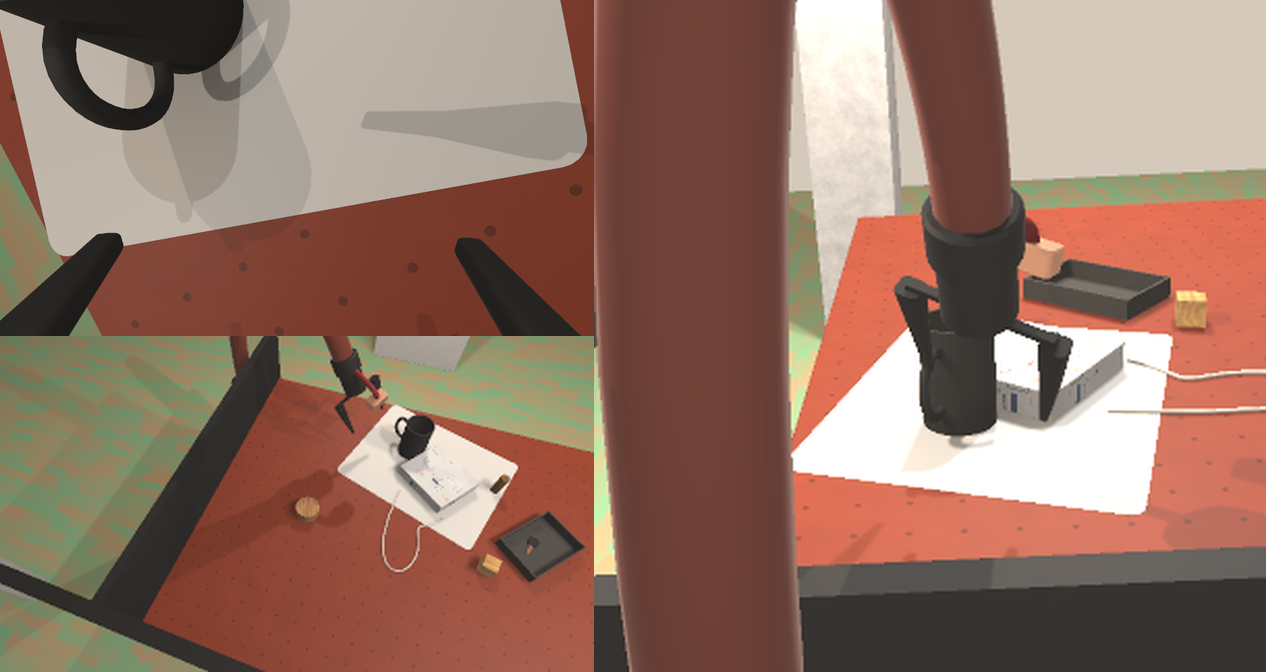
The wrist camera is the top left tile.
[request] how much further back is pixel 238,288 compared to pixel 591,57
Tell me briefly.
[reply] 4.6 cm, approximately.
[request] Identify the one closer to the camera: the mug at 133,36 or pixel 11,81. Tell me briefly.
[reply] That's the mug at 133,36.
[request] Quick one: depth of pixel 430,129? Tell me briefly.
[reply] The depth is 18.1 cm.
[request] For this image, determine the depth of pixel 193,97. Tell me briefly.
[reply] Roughly 20.8 cm.
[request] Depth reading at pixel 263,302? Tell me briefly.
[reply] Somewhere near 20.7 cm.
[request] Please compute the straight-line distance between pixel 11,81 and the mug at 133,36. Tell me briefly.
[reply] Roughly 15.9 cm.
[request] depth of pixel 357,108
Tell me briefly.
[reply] 18.8 cm from the camera.
